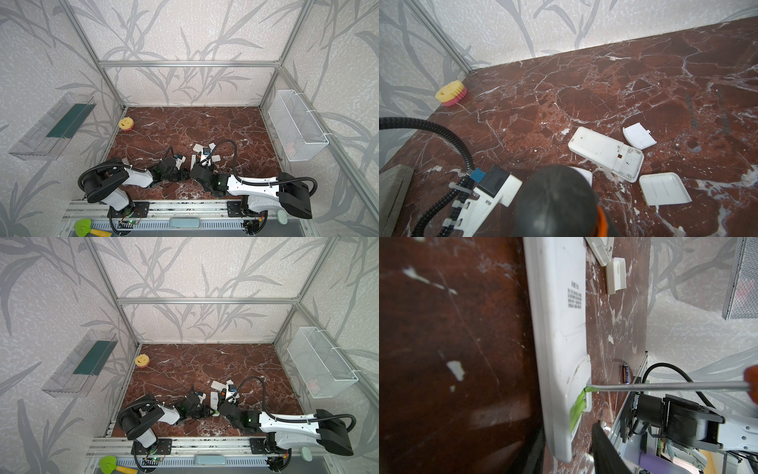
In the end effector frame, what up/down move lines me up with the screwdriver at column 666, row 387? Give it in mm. 28 up
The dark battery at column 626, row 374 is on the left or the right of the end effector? right
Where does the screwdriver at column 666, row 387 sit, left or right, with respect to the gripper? right
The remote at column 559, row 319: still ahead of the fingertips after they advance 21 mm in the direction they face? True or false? false
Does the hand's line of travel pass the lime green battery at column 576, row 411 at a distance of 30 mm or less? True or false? true
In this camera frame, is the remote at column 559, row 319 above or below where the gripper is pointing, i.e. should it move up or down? up
